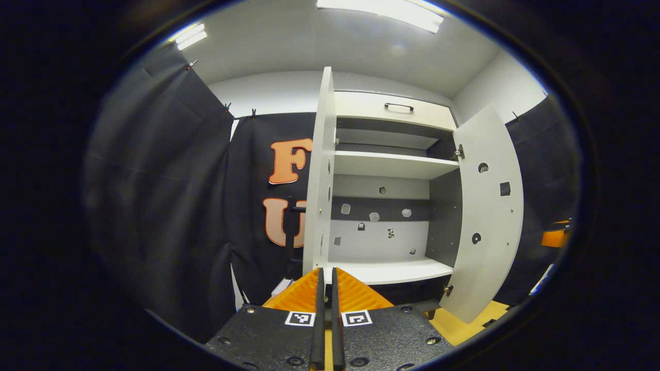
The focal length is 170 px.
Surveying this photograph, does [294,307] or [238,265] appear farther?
[238,265]

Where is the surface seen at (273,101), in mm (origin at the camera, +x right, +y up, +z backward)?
(-109, 194, -269)

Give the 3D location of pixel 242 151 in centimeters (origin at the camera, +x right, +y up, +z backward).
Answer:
(-14.4, 7.0, -24.1)

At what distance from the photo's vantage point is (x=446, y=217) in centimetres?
17.4

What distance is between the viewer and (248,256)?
8.67 inches

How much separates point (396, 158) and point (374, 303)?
137 mm

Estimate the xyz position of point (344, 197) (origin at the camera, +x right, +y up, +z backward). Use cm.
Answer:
(2.1, -1.4, -21.8)

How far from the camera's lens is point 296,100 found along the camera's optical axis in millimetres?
266

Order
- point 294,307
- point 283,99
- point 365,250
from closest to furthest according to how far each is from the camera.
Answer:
point 294,307 → point 365,250 → point 283,99

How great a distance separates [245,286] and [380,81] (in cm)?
57.5

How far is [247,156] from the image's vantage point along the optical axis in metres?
0.241

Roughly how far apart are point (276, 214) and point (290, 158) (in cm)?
9.7

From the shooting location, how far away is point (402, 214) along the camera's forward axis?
8.42 inches

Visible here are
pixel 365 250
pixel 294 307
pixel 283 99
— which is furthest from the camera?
pixel 283 99

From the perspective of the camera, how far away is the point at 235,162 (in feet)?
0.775

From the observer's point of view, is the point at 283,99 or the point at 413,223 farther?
the point at 283,99

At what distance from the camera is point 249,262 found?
0.220 metres

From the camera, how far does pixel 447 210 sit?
17.2cm

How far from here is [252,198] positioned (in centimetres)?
23.5

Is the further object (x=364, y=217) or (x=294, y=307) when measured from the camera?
(x=364, y=217)

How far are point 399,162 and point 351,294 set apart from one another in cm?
14.0

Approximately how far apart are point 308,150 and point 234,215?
16.1cm

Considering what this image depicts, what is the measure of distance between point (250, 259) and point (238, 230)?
59 mm
